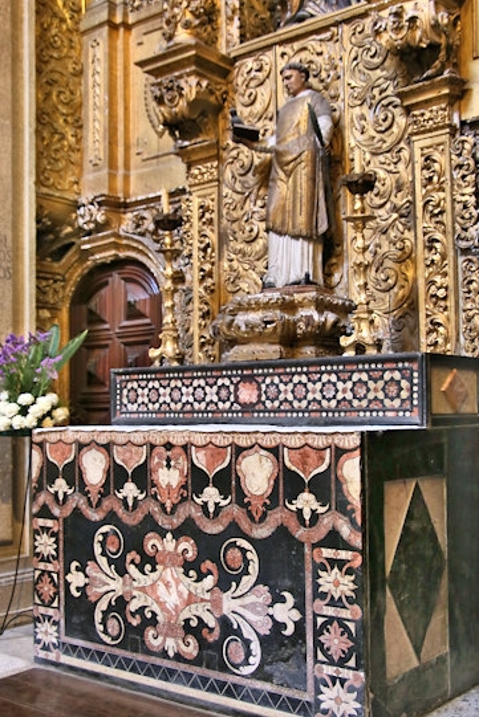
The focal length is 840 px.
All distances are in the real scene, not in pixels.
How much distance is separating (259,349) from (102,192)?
2118 mm

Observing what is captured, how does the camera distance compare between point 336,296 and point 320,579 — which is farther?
point 336,296

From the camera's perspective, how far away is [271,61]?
504 cm

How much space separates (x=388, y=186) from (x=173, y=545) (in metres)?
2.26

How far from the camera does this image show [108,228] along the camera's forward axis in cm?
586

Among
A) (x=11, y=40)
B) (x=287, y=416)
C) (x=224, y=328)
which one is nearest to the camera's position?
(x=287, y=416)

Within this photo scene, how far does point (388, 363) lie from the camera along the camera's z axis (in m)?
3.08

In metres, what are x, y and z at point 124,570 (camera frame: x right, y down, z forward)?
(-0.47, 0.86, 3.40)

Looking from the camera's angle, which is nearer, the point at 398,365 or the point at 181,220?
the point at 398,365

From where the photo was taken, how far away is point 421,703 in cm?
296

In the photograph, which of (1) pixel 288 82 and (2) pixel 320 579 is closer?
(2) pixel 320 579

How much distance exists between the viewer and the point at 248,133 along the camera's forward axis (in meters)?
4.60

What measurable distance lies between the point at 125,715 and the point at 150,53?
4.44 m

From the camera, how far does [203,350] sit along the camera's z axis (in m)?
5.12

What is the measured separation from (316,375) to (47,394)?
1.87m

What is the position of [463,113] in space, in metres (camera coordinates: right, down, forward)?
(1.09, -1.20, 4.14)

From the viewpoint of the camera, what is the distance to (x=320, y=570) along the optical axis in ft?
9.23

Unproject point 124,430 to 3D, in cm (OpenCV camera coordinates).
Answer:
(-48, 30, 349)

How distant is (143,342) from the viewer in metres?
5.73

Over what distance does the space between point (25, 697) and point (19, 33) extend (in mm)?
3971

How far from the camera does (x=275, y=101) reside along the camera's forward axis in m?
4.99

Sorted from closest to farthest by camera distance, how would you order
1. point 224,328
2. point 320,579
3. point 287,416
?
point 320,579 < point 287,416 < point 224,328

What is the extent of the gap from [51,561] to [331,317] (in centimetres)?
180
